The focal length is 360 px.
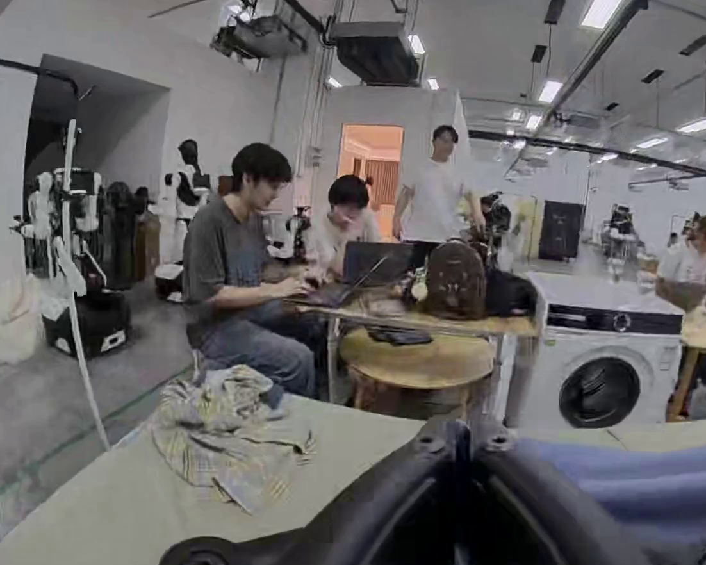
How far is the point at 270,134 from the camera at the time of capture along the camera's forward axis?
228.18 inches

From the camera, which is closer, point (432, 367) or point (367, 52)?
point (432, 367)

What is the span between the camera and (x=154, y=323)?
9.918 feet

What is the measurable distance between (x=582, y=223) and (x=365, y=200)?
260.61 inches

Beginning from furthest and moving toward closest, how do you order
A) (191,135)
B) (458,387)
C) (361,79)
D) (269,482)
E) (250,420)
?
(361,79), (191,135), (458,387), (250,420), (269,482)

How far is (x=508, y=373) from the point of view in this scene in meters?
1.46

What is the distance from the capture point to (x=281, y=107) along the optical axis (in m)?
5.66

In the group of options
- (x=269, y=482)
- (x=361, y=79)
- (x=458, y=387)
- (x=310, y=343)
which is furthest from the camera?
(x=361, y=79)

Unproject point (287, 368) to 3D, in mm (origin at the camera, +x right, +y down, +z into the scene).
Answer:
(-257, 323, 1383)

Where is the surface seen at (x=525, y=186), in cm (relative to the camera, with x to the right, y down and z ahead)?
(358.8, -205.3, 694.0)

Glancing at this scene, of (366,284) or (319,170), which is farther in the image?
(319,170)

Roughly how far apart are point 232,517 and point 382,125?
618.0 cm

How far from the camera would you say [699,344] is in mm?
919

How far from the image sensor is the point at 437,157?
2692mm

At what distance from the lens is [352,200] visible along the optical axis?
6.158ft

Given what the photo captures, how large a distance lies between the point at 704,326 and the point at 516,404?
960 mm

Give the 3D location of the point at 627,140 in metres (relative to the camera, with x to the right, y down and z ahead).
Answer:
(6.011, -3.241, 6.119)

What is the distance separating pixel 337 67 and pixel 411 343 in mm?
5763

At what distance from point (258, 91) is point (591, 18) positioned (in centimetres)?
500.6

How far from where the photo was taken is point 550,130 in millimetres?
6605

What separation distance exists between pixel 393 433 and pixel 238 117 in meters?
5.56

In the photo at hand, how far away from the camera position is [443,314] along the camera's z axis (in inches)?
50.95

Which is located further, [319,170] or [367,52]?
[319,170]
